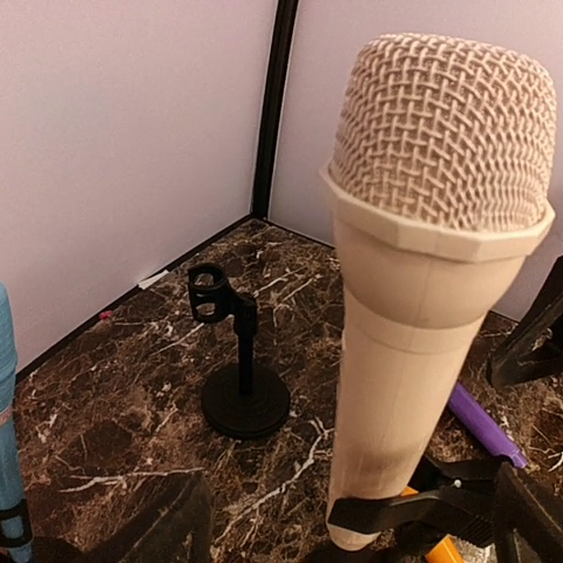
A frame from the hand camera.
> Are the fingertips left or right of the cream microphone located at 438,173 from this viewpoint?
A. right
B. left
B.
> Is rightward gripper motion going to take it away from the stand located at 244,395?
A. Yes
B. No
A.
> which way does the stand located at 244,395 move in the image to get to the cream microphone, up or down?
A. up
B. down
A.
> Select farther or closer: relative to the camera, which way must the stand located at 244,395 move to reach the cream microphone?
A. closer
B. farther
A.
